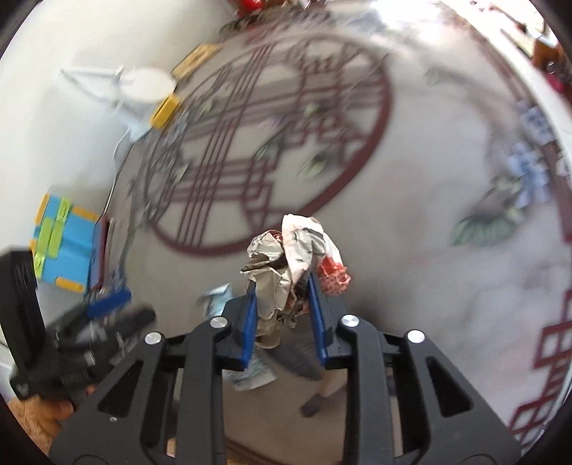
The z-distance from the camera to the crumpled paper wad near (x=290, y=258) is five inches.
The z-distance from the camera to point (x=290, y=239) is five inches.
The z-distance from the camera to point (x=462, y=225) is five inches.
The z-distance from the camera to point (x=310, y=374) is six inches.
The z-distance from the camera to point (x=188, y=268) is nine inches.
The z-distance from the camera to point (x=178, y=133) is fourteen inches.
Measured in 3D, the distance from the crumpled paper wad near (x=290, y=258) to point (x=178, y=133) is fourteen inches.
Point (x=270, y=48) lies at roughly thirteen inches from the camera.
